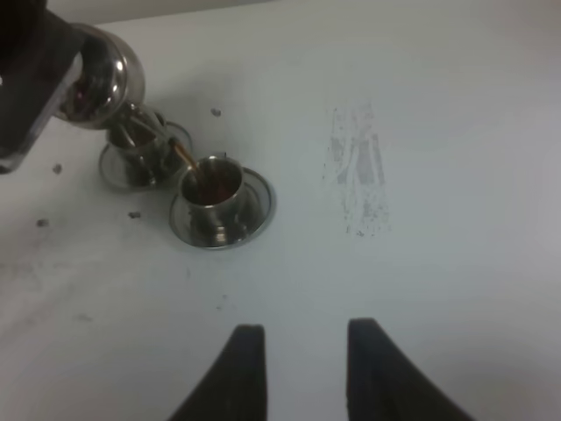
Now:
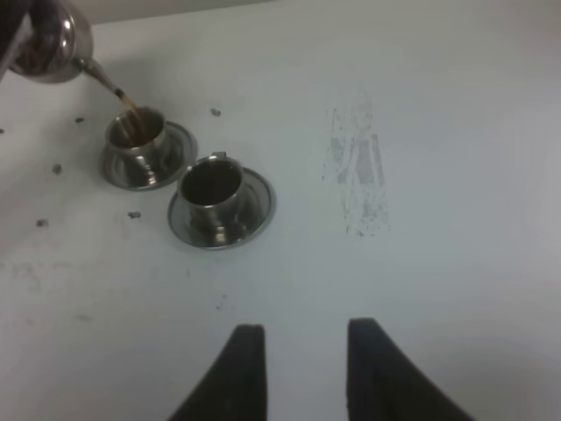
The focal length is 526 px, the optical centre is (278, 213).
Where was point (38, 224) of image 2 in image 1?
[38, 224]
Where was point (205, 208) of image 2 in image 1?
[205, 208]
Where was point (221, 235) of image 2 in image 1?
[221, 235]
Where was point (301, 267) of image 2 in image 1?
[301, 267]
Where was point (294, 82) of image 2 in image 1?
[295, 82]
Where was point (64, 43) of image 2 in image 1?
moved
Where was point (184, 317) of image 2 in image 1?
[184, 317]
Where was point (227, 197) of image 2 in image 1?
[227, 197]
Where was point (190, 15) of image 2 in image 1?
[191, 15]
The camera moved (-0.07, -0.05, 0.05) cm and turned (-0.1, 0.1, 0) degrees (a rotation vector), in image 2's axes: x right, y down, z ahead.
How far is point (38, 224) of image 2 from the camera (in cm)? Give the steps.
Match in image 1: (38, 224)
Lens distortion: small
Corrected for the turn = (38, 224) rotated by (0.1, -0.1, 0) degrees = (37, 223)
Shift in x = 37 - 38 = -1 px, too small to triangulate
Depth by eye ≈ 50.2 cm
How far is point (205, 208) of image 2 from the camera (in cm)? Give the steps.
Match in image 1: (205, 208)
Lens distortion: small
Corrected for the turn = (205, 208) rotated by (0.1, -0.1, 0) degrees = (204, 207)
Shift in x = 204 - 205 = -1 px, too small to triangulate
Depth by eye ≈ 42.7 cm
